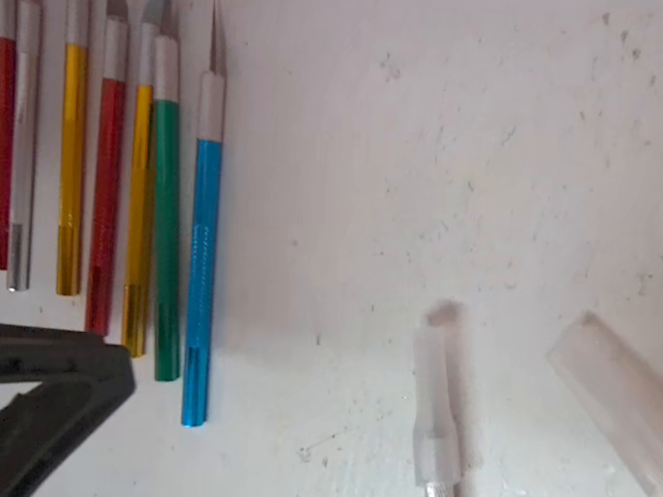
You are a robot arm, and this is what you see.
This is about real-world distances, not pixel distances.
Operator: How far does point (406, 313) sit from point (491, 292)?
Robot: roughly 0.029 metres
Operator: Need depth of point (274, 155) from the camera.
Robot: roughly 0.228 metres
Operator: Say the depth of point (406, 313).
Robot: roughly 0.189 metres
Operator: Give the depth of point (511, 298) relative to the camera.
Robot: roughly 0.167 metres
